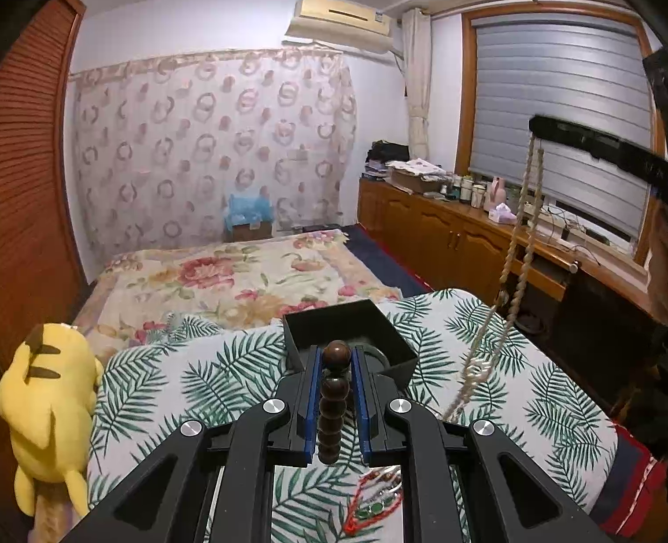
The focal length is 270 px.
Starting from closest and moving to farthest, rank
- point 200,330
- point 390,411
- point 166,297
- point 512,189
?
point 390,411, point 200,330, point 166,297, point 512,189

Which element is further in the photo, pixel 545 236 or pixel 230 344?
pixel 545 236

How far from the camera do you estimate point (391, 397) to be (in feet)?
0.255

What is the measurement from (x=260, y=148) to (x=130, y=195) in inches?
42.00

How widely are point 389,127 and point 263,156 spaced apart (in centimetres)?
115.4

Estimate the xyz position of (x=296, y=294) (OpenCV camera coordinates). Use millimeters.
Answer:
(-140, 85, 1005)

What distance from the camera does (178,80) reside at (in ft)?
4.404

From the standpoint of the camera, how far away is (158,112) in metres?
1.381

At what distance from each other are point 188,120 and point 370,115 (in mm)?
1483

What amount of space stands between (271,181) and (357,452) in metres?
2.070

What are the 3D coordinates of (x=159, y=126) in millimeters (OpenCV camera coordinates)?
(-1246, -1056, 1436)

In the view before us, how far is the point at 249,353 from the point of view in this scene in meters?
0.349

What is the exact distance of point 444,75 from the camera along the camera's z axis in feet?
5.372

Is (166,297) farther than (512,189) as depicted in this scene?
No

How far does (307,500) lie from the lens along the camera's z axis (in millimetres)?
183

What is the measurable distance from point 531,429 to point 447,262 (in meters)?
1.441

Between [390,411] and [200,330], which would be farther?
[200,330]

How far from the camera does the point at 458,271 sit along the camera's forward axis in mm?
1509

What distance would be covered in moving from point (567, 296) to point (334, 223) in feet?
6.382

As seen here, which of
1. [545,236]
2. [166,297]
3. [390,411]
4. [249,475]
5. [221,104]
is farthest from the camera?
[221,104]

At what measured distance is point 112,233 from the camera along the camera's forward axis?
61.49 inches

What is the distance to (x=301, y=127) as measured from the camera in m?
1.903

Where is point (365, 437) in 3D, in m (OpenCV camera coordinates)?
(0.009, 0.045, 0.063)
